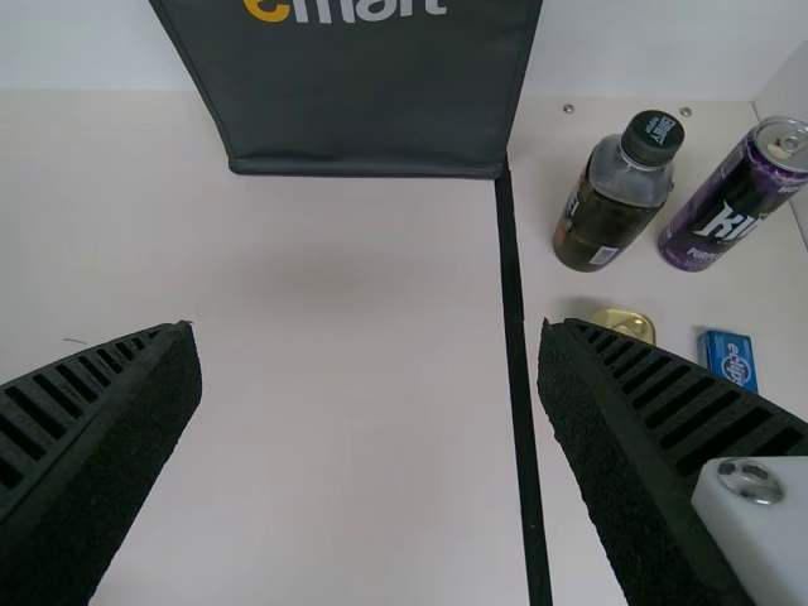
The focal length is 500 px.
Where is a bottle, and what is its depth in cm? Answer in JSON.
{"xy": [615, 192], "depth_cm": 39.0}
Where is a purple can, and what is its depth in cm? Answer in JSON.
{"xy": [735, 201], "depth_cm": 39.9}
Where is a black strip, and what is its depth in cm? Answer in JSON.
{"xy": [520, 380], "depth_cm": 45.1}
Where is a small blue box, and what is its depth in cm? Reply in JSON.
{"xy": [729, 360], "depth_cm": 43.0}
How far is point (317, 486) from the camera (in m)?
0.41
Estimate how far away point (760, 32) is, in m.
0.52
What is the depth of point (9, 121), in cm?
57.3
